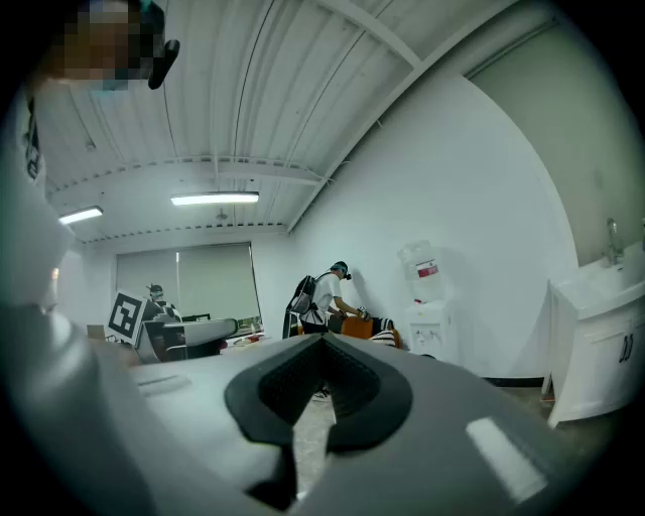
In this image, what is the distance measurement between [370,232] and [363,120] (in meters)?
1.30

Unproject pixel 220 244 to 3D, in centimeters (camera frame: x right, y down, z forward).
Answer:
(-239.2, -33.8, 317.3)

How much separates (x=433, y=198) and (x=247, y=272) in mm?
3606

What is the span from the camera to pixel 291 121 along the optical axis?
1.33 metres

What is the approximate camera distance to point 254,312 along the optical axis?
3155mm

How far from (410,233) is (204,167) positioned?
2.47m

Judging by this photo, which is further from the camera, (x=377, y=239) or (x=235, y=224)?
(x=235, y=224)

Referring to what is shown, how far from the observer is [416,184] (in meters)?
1.17

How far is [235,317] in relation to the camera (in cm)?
294.1

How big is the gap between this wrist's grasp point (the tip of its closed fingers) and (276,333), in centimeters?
355.0

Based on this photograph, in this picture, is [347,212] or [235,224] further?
[235,224]

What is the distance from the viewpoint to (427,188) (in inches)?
42.79

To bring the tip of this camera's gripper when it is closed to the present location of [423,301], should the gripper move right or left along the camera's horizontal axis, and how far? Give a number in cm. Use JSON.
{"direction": "right", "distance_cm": 75.1}

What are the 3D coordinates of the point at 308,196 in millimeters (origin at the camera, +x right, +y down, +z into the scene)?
(-244, -1132, 2620)

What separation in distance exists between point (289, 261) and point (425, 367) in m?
3.75

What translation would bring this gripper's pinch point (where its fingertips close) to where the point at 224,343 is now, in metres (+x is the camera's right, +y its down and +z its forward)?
(-0.135, 0.069, 0.075)

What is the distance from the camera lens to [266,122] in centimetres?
126.2

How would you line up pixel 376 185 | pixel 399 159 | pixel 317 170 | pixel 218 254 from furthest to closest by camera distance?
1. pixel 218 254
2. pixel 317 170
3. pixel 376 185
4. pixel 399 159

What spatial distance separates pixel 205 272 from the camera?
2900mm

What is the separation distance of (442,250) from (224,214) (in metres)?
2.86

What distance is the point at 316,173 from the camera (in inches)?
87.48

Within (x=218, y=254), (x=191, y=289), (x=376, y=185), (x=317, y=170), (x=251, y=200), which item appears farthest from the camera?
(x=218, y=254)

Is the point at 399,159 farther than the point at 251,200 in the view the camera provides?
No

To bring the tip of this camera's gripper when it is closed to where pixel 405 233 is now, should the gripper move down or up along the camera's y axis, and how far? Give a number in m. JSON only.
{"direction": "up", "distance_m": 0.295}

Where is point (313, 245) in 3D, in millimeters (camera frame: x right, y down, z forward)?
(-167, -263, 2966)

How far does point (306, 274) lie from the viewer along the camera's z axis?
10.913ft

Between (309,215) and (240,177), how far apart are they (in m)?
1.53
